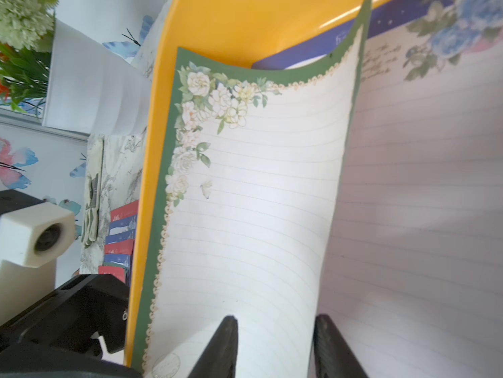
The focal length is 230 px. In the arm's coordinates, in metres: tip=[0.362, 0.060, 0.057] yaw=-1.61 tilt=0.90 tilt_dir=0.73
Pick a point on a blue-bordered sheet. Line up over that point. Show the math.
Blue-bordered sheet: pixel (452, 209)
Spot straight below the gripper: (320, 307)
Offset right in the image ≈ 0.061 m
Offset up in the image ≈ 0.047 m
Image right, in the arm's axes = (cos(yaw), sin(yaw)) = (cos(-1.61), sin(-1.61)) = (-0.039, -0.999)
Image up, in the arm's axes = (-sin(yaw), cos(yaw)) = (0.999, -0.039)
Move = offset right × image right + offset up × image up = 0.061 × (-0.039, -0.999) + 0.047 × (0.999, -0.039) = (0.045, -0.063) m
Target = tip + move = (0.362, 0.060) + (0.045, -0.063) = (0.407, -0.003) m
Distance to move = √(0.045² + (-0.063)²) = 0.077 m
Lined up before moving (within 0.02 m)? 0.077 ≥ 0.02, so no
